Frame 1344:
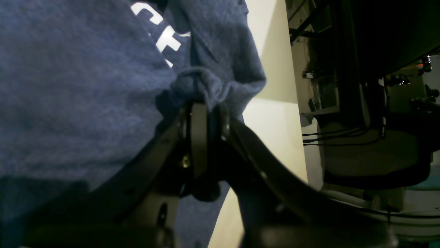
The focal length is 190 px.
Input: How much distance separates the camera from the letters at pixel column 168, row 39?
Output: 14 centimeters
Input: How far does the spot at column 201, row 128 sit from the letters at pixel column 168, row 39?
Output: 8 centimeters
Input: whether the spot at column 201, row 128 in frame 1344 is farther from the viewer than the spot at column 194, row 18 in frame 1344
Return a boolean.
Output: false
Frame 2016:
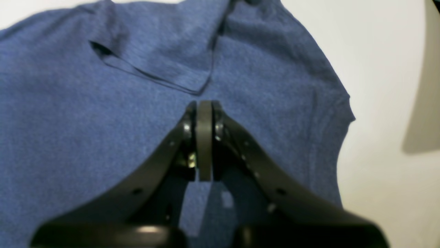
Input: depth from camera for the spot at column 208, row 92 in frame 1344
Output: 12 centimeters
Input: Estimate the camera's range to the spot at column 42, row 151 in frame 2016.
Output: 22 centimeters
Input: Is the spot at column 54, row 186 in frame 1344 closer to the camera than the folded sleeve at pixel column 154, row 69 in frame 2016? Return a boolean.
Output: true
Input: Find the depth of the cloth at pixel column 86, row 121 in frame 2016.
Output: 22 centimeters
